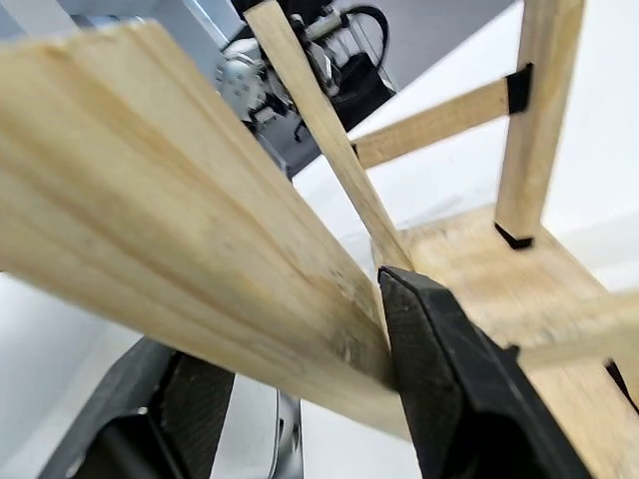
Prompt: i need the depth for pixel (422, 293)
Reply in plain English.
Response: Along the camera's viewing axis, pixel (422, 293) is 6.7 centimetres out.

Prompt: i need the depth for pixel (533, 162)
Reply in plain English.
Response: Along the camera's viewing axis, pixel (533, 162) is 20.5 centimetres out.

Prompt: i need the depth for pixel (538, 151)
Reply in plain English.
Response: Along the camera's viewing axis, pixel (538, 151) is 20.0 centimetres out.

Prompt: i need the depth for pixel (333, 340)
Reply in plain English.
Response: Along the camera's viewing axis, pixel (333, 340) is 6.7 centimetres out.

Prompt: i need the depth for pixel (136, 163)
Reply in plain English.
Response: Along the camera's viewing axis, pixel (136, 163) is 4.5 centimetres out.

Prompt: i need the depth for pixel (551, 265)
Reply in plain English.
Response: Along the camera's viewing axis, pixel (551, 265) is 23.1 centimetres out.

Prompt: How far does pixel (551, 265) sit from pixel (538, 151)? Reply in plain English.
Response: Pixel (538, 151) and pixel (551, 265) are 8.9 centimetres apart.

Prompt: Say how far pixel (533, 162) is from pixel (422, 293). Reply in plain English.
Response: The 3D distance between pixel (533, 162) and pixel (422, 293) comes to 19.8 centimetres.

